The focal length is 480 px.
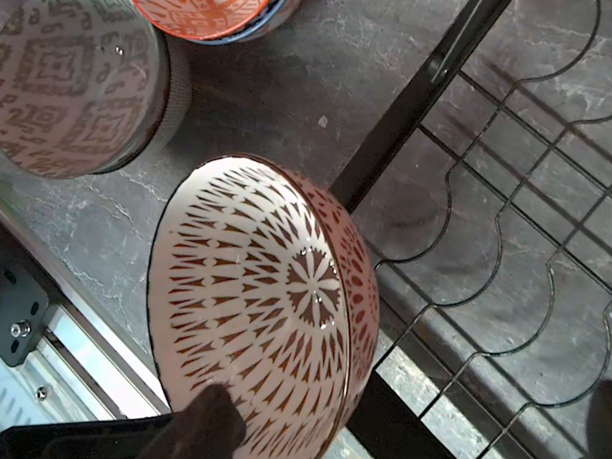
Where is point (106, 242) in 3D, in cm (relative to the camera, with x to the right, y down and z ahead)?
(-14.8, 0.5, 41.9)

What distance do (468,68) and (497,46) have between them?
2.2 cm

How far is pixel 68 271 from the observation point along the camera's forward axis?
0.439 meters

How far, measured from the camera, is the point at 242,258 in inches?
9.66

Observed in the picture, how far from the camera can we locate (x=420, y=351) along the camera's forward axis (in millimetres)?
308

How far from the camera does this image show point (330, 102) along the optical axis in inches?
12.57

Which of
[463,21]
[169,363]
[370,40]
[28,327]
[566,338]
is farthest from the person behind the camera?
[28,327]

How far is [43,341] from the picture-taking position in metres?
0.457

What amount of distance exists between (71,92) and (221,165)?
0.210 metres

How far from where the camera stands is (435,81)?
8.82 inches

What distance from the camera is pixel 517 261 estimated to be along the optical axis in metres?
0.272

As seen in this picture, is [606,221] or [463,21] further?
[606,221]

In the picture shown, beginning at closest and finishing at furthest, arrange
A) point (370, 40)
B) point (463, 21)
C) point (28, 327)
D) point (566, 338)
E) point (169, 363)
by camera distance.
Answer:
1. point (463, 21)
2. point (169, 363)
3. point (566, 338)
4. point (370, 40)
5. point (28, 327)

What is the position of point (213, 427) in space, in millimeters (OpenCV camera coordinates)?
(-16, 34, 105)

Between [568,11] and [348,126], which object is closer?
[568,11]

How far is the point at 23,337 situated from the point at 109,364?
7.9 centimetres

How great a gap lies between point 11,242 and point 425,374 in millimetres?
352

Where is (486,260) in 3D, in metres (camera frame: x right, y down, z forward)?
(0.109, 0.017, 0.281)

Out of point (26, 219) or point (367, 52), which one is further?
point (26, 219)

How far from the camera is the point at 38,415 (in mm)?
461

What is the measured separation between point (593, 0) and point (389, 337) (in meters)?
0.228

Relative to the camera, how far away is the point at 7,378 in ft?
1.557
